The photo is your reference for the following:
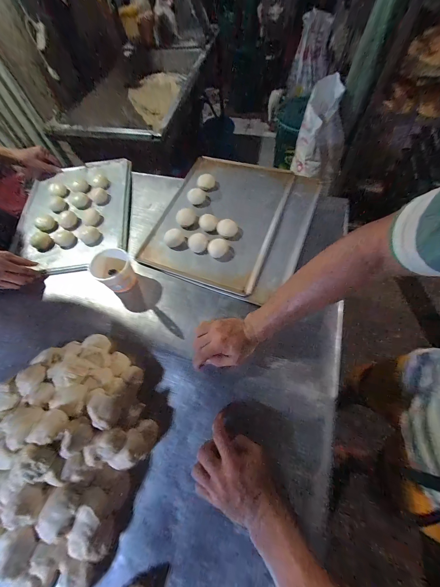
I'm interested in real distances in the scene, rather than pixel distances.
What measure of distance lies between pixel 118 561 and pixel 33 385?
0.310 meters

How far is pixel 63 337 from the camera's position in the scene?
0.516 metres

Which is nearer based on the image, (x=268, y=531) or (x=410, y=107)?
(x=268, y=531)

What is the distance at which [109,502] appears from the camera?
13.46 inches

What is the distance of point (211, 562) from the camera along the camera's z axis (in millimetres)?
331

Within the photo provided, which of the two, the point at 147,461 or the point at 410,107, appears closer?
the point at 147,461

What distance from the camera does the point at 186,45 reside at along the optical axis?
4.463 feet

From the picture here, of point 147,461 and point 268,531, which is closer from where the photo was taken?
point 268,531

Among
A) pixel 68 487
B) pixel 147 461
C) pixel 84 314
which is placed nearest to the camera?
pixel 68 487

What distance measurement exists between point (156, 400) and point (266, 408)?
0.211 metres

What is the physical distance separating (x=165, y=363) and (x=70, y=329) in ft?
0.864

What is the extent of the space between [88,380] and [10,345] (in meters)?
0.278

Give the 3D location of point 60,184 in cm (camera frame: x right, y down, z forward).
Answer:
(-51.8, -35.4, 70.6)

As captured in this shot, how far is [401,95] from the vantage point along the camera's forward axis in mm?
835

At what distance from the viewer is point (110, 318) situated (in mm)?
523

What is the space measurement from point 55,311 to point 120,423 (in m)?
0.345

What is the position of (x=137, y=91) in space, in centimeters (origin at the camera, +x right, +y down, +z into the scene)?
(-56.0, -137.3, 147.7)

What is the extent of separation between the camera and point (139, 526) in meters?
0.356

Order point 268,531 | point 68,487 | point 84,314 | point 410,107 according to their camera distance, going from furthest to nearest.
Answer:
point 410,107 > point 84,314 > point 68,487 > point 268,531

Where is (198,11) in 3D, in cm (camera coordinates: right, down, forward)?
(-14.4, -192.9, 148.5)

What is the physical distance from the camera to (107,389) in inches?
15.43

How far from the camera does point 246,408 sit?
0.408m

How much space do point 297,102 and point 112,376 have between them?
5.099 ft
